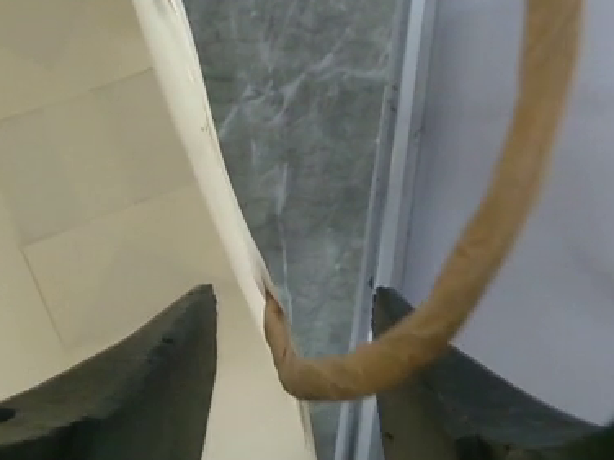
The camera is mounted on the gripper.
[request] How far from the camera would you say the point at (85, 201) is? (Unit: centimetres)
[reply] 38 centimetres
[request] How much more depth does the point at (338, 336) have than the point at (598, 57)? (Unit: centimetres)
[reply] 14 centimetres
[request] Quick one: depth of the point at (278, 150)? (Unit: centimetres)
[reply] 40 centimetres
